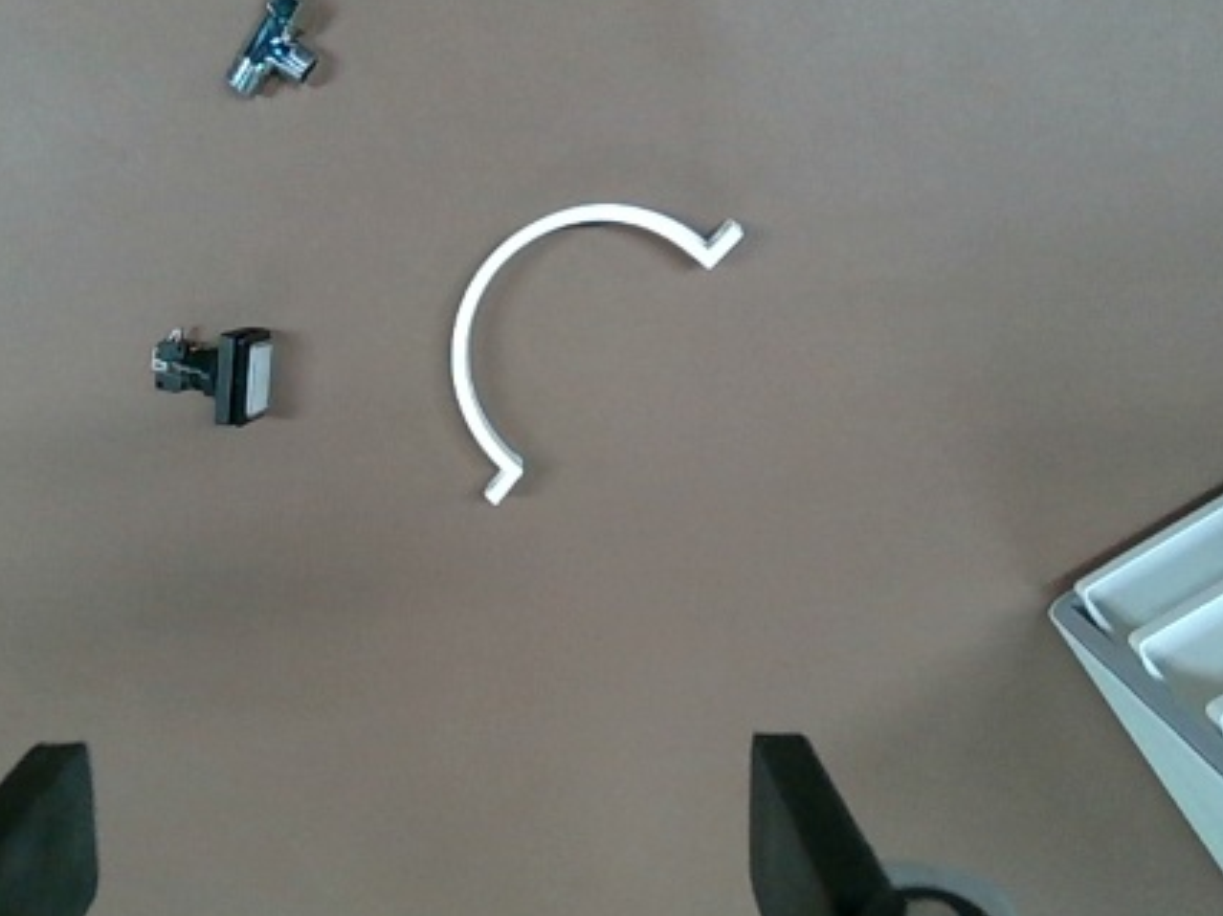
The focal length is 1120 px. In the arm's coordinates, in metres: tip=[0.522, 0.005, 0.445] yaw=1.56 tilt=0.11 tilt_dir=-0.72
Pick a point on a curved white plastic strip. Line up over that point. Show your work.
Curved white plastic strip: pixel (707, 248)
Going straight down, the gripper lands at: (537, 312)
Error right in the picture ≈ 0.090 m
Error up in the picture ≈ 0.035 m
Picture right, in the arm's axes = (cos(yaw), sin(yaw)) = (cos(1.56), sin(1.56)) = (0.011, 1.000)
Picture up, in the arm's axes = (-sin(yaw), cos(yaw)) = (-1.000, 0.011)
Move = error right * picture right + error up * picture up = 0.090 * (0.011, 1.000) + 0.035 * (-1.000, 0.011) = (-0.034, 0.090) m
Target = tip + move = (0.522, 0.005) + (-0.034, 0.090) = (0.488, 0.095) m
Length of the move = sqrt((-0.034)^2 + 0.090^2) = 0.096 m
Lined up to begin with (within 0.02 m)? 0.096 >= 0.02, so no
